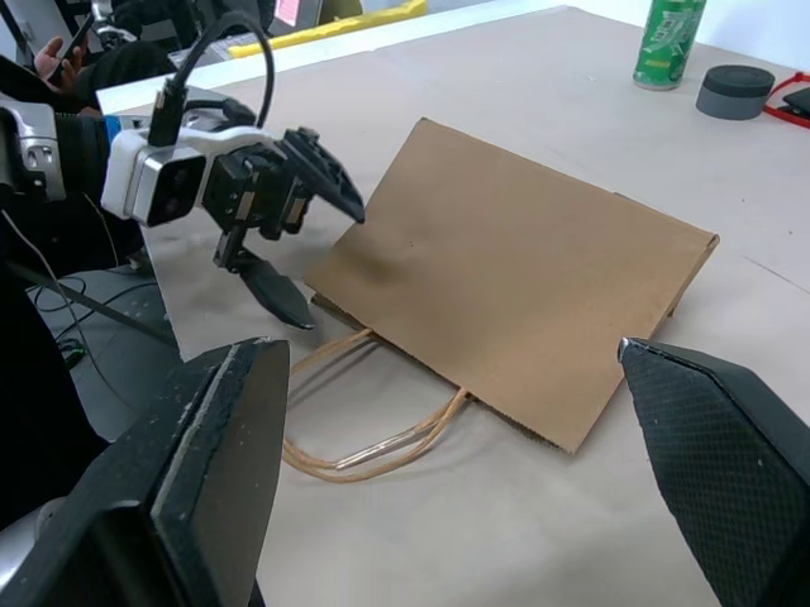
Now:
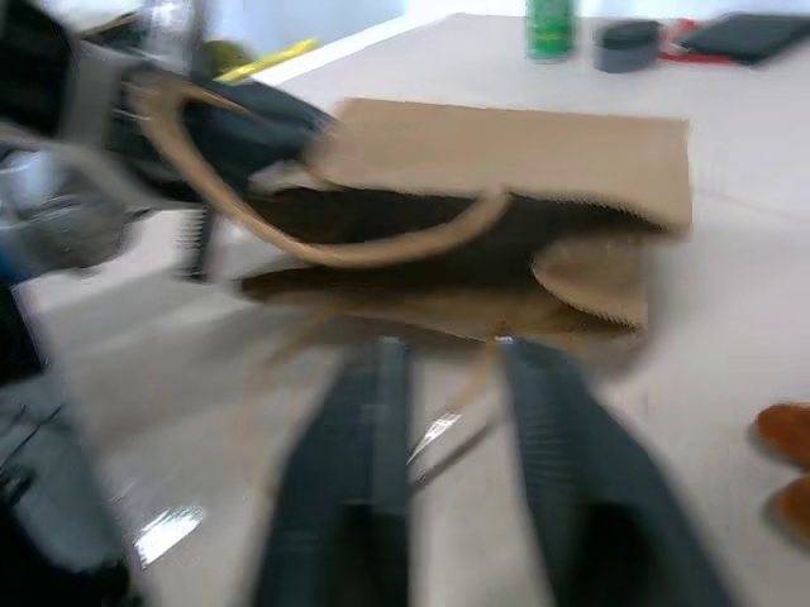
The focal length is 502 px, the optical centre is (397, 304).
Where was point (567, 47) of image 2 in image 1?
[678, 76]
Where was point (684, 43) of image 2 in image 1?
[790, 101]
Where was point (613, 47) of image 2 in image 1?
[719, 91]
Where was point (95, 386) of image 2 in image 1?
[192, 308]
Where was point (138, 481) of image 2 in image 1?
hidden
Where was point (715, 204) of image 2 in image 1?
[768, 282]
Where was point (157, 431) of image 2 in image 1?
hidden
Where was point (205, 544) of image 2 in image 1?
hidden
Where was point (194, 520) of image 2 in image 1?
hidden
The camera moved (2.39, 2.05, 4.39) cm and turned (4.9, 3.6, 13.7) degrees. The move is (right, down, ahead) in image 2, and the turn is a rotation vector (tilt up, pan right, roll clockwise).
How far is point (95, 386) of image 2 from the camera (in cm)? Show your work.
In image 1: (192, 308)
Lens distortion: small
Without the rotation = (192, 308) rotated by (-4.9, -3.6, -13.7) degrees = (165, 406)
Disparity in x = 165 - 95 = 70 px
Pixels from centre = 165 - 397 = -232 px
Depth = (focal length * move right - pixels from centre * move ahead) / disparity = (502 * 2.39 - (-232) * 4.39) / 70 = (1199.78 - (-1018.48)) / 70 = 2218.26 / 70 = 31.7 cm
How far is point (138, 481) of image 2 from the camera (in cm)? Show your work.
In image 1: hidden, so can't triangulate
Depth ≈ 24.5 cm
